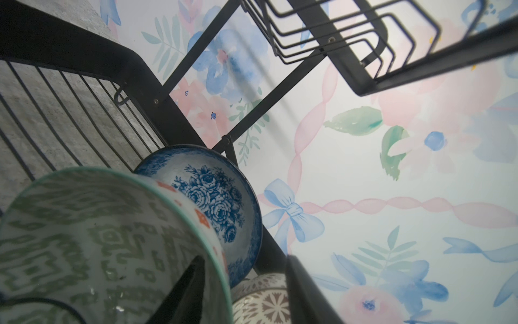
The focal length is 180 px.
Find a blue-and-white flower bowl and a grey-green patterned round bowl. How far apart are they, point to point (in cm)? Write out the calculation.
Blue-and-white flower bowl: at (213, 196), depth ≈ 18.8 cm
Grey-green patterned round bowl: at (98, 238), depth ≈ 11.9 cm
Offset in the image plane ≈ 6.5 cm
Depth offset = 18.8 − 11.9 = 6.9 cm
Straight-line distance = √(offset in the image plane² + depth offset²) = √(6.5² + 6.9²) = 9.5 cm
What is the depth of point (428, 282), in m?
0.348
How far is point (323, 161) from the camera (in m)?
0.339
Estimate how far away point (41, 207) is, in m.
0.090
